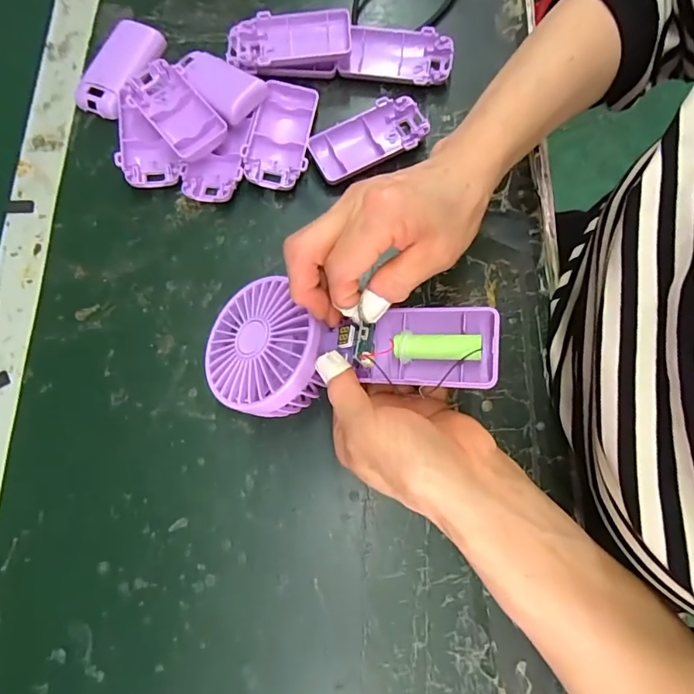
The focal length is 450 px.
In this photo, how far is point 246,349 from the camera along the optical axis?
0.28 metres

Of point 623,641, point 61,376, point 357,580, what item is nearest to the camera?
point 623,641

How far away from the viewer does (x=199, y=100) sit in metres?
0.36

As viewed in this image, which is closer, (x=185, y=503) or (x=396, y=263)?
(x=396, y=263)

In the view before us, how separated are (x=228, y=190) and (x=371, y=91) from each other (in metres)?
0.16

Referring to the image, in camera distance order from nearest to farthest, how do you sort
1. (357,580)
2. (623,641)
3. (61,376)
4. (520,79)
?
(623,641), (520,79), (357,580), (61,376)

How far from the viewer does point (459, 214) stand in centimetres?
23.6

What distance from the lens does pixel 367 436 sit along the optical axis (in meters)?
0.22

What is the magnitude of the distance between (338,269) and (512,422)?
0.17 metres

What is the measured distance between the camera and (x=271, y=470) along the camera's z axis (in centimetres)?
31.3

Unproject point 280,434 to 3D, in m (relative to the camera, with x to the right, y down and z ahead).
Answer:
(-0.047, 0.061, 0.319)

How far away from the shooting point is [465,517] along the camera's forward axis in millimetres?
206

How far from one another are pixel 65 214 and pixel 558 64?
1.210ft

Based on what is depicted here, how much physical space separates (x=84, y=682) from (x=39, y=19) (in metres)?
0.88

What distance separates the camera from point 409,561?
11.73 inches

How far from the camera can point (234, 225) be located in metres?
0.36

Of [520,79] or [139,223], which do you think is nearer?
[520,79]

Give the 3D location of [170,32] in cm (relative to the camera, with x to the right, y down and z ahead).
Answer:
(-16.2, -28.8, 41.6)

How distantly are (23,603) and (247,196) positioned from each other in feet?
1.06

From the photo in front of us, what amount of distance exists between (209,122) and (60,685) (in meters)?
0.40

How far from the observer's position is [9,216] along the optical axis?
1.208ft

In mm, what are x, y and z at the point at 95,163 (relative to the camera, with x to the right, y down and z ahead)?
(-213, -156, 385)

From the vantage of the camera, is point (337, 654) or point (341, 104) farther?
point (341, 104)
